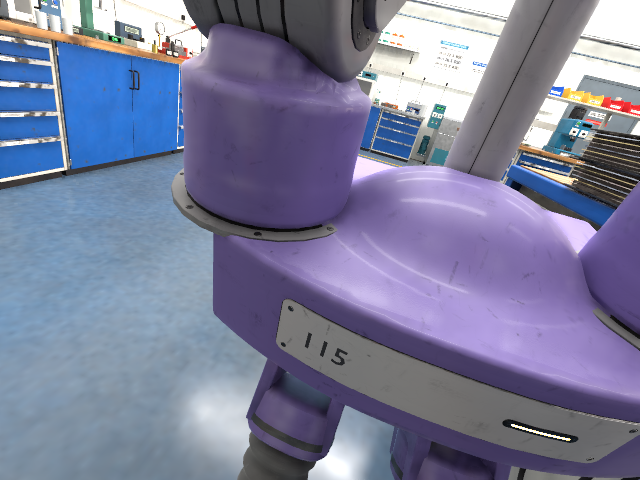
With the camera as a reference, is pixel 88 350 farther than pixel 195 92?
Yes

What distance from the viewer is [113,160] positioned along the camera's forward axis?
7.864ft

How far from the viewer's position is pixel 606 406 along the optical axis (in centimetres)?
17.9

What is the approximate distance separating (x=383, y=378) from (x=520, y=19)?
0.887ft

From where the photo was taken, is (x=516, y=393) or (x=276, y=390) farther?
(x=276, y=390)

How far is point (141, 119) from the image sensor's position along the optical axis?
8.311 feet

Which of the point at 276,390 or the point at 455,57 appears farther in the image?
the point at 455,57

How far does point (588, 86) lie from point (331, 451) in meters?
7.358

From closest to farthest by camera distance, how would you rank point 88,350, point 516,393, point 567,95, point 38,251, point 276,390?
point 516,393 → point 276,390 → point 88,350 → point 38,251 → point 567,95

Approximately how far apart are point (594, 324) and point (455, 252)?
10.9 cm

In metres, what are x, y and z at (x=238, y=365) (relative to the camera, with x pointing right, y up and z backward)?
(-0.291, -0.448, -1.115)

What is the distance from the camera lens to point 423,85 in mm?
6075

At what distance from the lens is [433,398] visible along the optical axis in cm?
20.4

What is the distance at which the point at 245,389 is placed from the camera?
1.039 meters

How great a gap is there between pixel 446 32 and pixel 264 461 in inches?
278.59

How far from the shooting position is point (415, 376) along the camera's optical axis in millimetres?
199

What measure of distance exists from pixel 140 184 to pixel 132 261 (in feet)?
3.427

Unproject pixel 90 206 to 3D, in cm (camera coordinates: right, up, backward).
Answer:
(-136.2, 19.9, -185.5)

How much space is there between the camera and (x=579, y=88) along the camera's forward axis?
5.548 meters

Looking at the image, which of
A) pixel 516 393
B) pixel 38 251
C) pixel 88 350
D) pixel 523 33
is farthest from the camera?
pixel 38 251

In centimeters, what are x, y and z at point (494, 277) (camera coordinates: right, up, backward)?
(12.6, -2.7, -22.6)

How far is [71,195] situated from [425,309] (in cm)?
236.4

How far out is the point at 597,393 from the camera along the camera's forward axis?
17.6 cm
